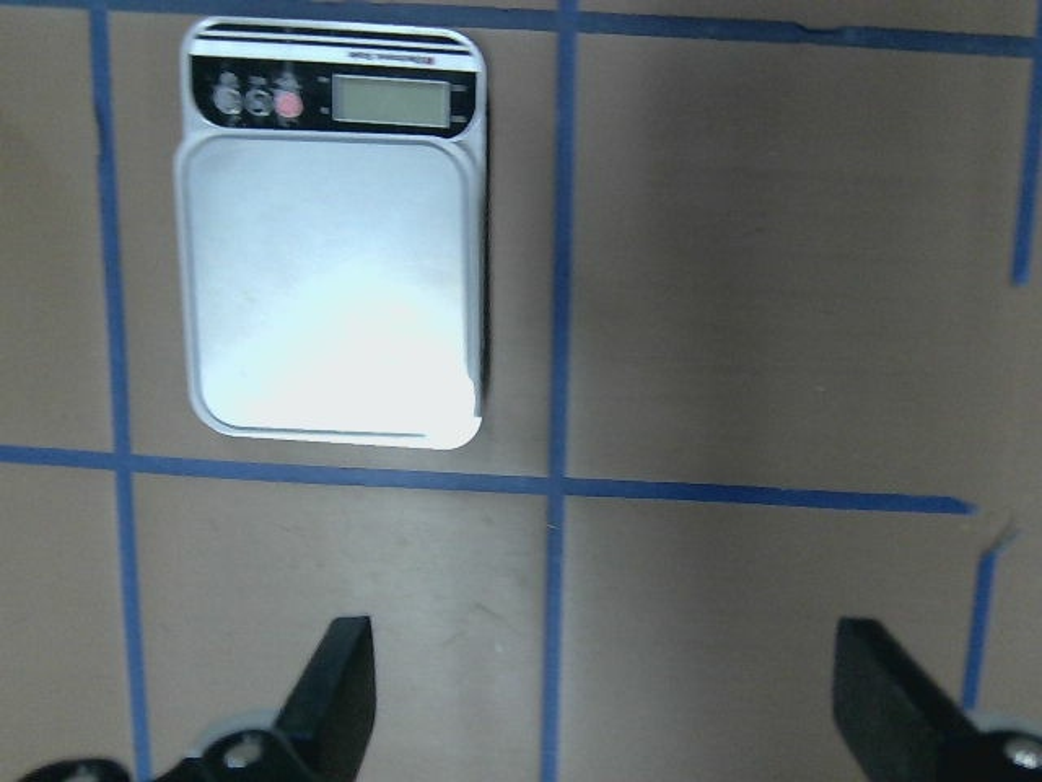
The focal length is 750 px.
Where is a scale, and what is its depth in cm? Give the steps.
Pixel: (331, 163)
Edge pixels: (180, 230), (484, 235)
Apparent size = √((484 − 180)² + (235 − 230)²) = 304 px
Physical size ≈ 14.6 cm
Distance = focal length × physical size ÷ apparent size = 750 × 14.6 ÷ 304 = 36.0 cm
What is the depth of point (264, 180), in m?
0.36
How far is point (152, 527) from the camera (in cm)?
41.9
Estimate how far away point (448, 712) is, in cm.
43.5
